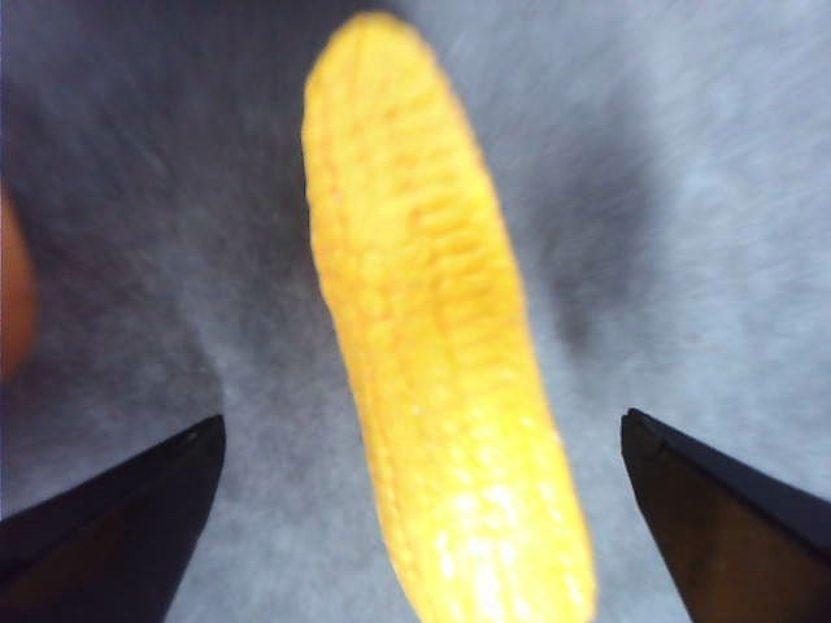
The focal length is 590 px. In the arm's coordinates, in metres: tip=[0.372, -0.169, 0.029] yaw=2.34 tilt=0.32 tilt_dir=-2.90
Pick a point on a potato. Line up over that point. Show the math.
Potato: at (11, 284)
Going straight down, the gripper lands at: (425, 431)
Offset right in the picture ≈ -0.073 m
Offset up in the picture ≈ 0.035 m
Picture right, in the arm's axes = (cos(yaw), sin(yaw)) = (cos(2.34), sin(2.34)) = (-0.696, 0.718)
Picture up, in the arm's axes = (-sin(yaw), cos(yaw)) = (-0.718, -0.696)
Move = offset right * picture right + offset up * picture up = -0.073 * (-0.696, 0.718) + 0.035 * (-0.718, -0.696) = (0.026, -0.077) m
Target = tip + move = (0.372, -0.169) + (0.026, -0.077) = (0.398, -0.246) m
Distance to move = sqrt(0.026^2 + (-0.077)^2) = 0.081 m
Lined up already (within 0.02 m)? 0.081 >= 0.02, so no
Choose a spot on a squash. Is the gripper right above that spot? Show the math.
Squash: at (435, 351)
Going straight down, the gripper lands at: (425, 431)
Offset right in the picture ≈ -0.002 m
Offset up in the picture ≈ 0.021 m
Picture right, in the arm's axes = (cos(yaw), sin(yaw)) = (cos(2.34), sin(2.34)) = (-0.696, 0.718)
Picture up, in the arm's axes = (-sin(yaw), cos(yaw)) = (-0.718, -0.696)
Move = offset right * picture right + offset up * picture up = -0.002 * (-0.696, 0.718) + 0.021 * (-0.718, -0.696) = (-0.014, -0.016) m
Target = tip + move = (0.372, -0.169) + (-0.014, -0.016) = (0.358, -0.185) m
Distance to move = sqrt((-0.014)^2 + (-0.016)^2) = 0.021 m
Lined up (within 0.02 m)? 0.021 >= 0.02, so no
